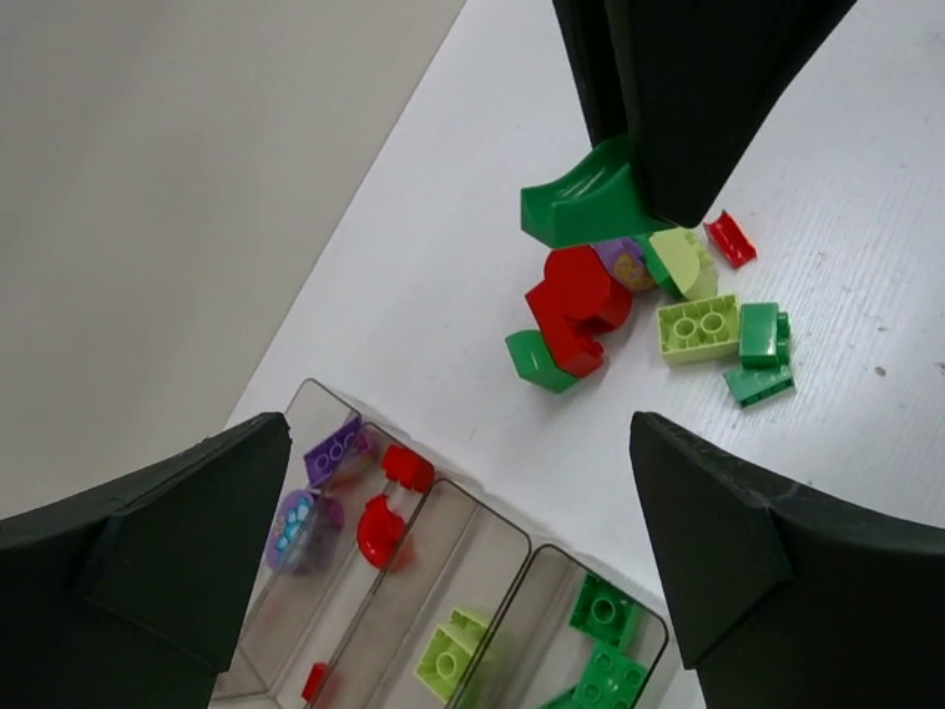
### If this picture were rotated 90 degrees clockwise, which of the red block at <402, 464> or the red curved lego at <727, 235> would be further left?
The red block

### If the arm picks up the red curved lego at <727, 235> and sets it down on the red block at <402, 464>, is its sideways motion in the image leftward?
Yes

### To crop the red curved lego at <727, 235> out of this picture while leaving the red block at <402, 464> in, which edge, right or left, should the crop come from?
Right

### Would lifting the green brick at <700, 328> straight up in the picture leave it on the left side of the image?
No

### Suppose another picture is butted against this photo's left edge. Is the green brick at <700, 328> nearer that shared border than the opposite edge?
No

